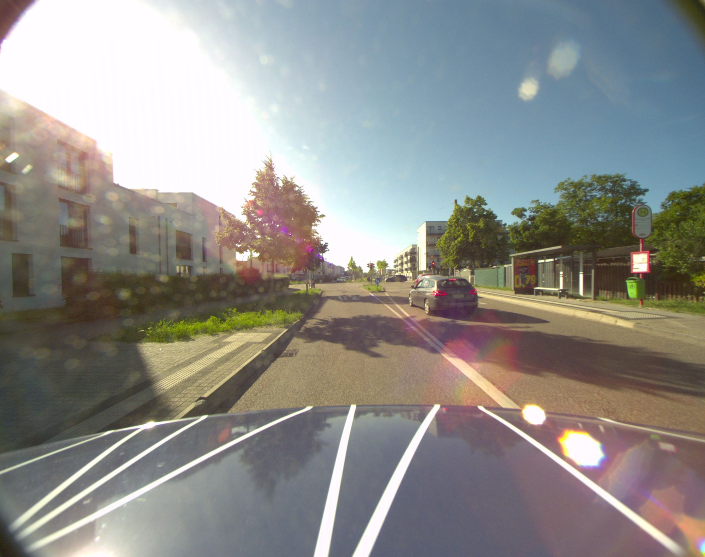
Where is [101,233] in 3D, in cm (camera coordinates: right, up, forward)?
(-1429, 269, 1401)

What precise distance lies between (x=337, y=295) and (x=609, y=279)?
17.1 metres

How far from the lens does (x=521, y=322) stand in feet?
27.0

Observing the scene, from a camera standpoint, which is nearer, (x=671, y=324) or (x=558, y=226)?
(x=671, y=324)

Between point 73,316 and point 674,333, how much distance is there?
17.9 metres

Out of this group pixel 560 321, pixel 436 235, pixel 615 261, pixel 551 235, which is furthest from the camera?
pixel 436 235

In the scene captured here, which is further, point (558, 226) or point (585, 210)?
point (585, 210)

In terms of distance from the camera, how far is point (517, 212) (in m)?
32.2

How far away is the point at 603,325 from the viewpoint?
23.8ft

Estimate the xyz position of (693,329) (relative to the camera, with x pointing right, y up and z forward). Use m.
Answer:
(8.29, -1.17, 6.04)

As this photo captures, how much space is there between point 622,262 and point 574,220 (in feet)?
85.8

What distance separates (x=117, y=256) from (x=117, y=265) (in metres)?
0.57

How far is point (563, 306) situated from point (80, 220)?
23.8 m

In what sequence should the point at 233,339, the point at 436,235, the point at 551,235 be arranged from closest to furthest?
the point at 233,339 → the point at 551,235 → the point at 436,235

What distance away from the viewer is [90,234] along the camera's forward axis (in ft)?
44.2

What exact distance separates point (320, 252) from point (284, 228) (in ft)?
37.9

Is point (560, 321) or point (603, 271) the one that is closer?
point (560, 321)

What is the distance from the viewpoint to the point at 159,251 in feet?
59.6

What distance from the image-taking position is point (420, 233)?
7500 centimetres

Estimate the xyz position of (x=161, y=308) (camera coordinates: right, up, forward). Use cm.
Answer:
(-834, -116, 1075)

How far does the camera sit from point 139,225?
654 inches

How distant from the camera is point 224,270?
27803 millimetres

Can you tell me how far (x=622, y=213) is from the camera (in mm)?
27223
